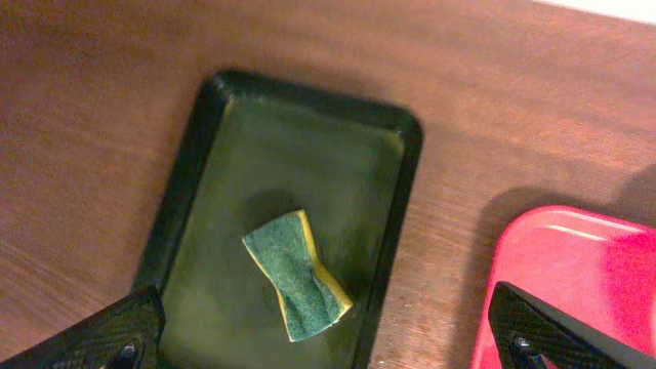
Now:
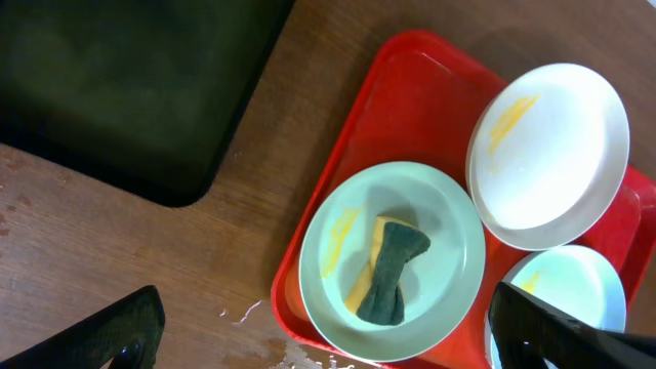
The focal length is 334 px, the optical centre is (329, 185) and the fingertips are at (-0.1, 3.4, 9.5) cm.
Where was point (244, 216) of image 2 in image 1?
out of view
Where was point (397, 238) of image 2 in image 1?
out of view
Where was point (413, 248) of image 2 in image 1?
out of view
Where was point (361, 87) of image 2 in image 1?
[489, 277]
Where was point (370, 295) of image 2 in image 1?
out of view
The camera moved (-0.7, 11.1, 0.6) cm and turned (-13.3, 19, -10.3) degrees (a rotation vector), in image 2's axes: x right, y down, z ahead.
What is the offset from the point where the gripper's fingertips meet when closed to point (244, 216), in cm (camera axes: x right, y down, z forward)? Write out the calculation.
In image 1: out of view, so can't triangulate
Depth by eye ≈ 28.7 cm
Right of the camera = (x - centre x) * depth / focal length = (244 - 329) * 28.7 / 334 = -7.3 cm
Down from the camera = (y - centre y) * depth / focal length = (216 - 185) * 28.7 / 334 = 2.7 cm
Offset = (right, down, depth) - fingertips = (-7.3, 2.7, 28.7) - (-0.1, 3.4, 9.5) = (-7.2, -0.7, 19.2) cm
Between the fingers? no
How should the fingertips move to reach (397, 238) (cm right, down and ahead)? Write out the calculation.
In image 1: out of view, so can't triangulate
Depth by eye ≈ 29.4 cm
Right of the camera = (x - centre x) * depth / focal length = (397 - 329) * 29.4 / 334 = 6.0 cm
Down from the camera = (y - centre y) * depth / focal length = (238 - 185) * 29.4 / 334 = 4.7 cm
Offset = (right, down, depth) - fingertips = (6.0, 4.7, 29.4) - (-0.1, 3.4, 9.5) = (6.1, 1.3, 19.9) cm
Between the fingers? no
